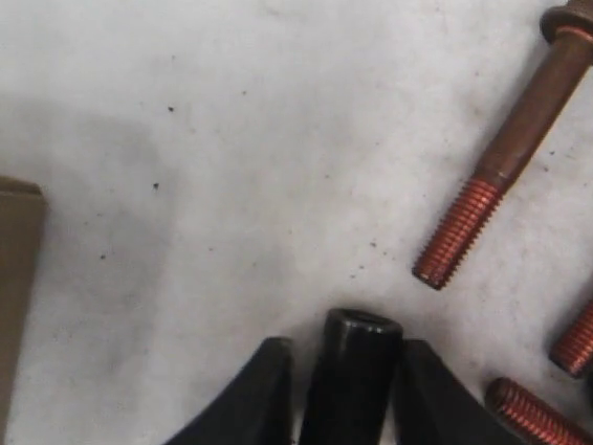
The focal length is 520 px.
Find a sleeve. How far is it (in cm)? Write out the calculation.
Position in the image: (348, 393)
Endpoints: (309, 387), (387, 406)
Apparent size = sqrt((387 - 309)**2 + (406 - 387)**2) = 80 px
Actual size ~ 1.8 cm
Distance = focal length * actual size / apparent size = 520 * 1.8 / 80 = 11.7 cm
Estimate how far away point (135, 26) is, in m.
0.122
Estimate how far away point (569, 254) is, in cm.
12.8
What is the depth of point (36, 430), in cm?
12.4
